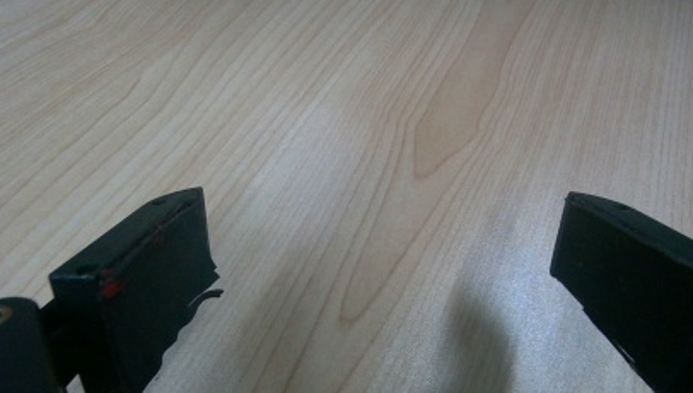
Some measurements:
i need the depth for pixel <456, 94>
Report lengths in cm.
~16.0 cm

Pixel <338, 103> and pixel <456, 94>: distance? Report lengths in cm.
~5.1 cm

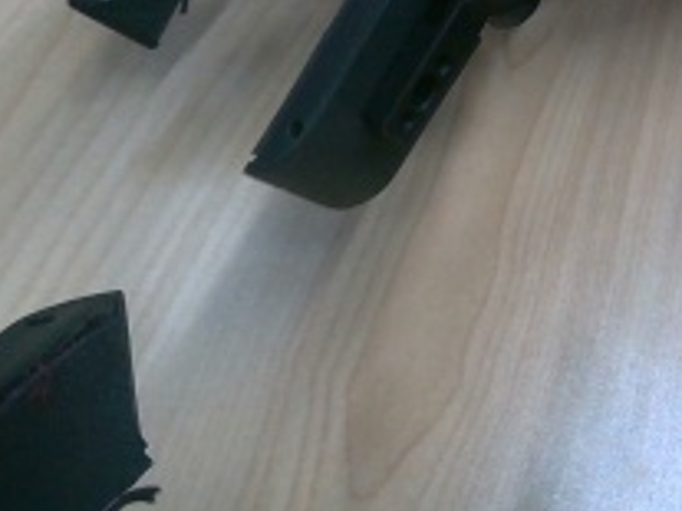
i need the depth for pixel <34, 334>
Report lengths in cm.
~7.8 cm

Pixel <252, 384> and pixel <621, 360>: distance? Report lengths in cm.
~8.2 cm

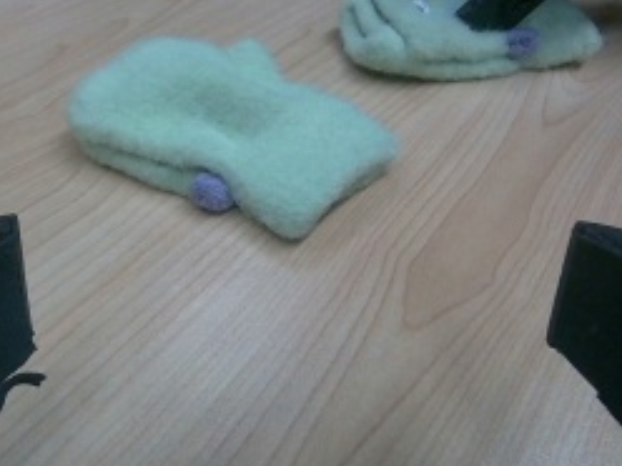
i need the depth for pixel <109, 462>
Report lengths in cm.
~12.0 cm

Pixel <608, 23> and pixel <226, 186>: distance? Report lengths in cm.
~25.9 cm

